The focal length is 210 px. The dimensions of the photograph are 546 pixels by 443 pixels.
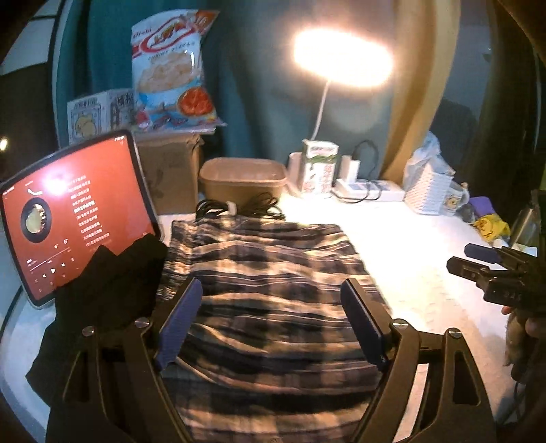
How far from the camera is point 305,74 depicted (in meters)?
0.310

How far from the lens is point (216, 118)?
37.6cm

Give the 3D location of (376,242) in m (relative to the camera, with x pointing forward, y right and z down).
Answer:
(0.330, 0.183, 0.028)

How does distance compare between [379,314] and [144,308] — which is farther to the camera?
[144,308]

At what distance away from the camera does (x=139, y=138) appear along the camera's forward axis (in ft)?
0.907

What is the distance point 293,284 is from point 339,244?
118 mm

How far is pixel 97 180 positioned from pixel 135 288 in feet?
0.497

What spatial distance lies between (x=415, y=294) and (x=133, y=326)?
12.76 inches

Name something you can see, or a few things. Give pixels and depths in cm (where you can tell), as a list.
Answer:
- plaid pants (273, 290): 17.1 cm
- black cloth (102, 306): 15.3 cm
- tablet (75, 218)

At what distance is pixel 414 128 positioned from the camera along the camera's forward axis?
36.9cm

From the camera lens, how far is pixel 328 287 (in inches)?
7.56

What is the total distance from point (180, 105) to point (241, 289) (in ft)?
1.100

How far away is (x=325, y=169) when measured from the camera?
1.326 ft

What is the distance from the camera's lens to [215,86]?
373mm

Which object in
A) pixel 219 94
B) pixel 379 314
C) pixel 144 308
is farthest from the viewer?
pixel 219 94

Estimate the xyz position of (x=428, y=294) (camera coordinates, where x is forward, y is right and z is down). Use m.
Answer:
(0.238, 0.237, 0.103)

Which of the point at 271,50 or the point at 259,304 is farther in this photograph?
the point at 271,50

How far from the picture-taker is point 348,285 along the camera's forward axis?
0.329ft
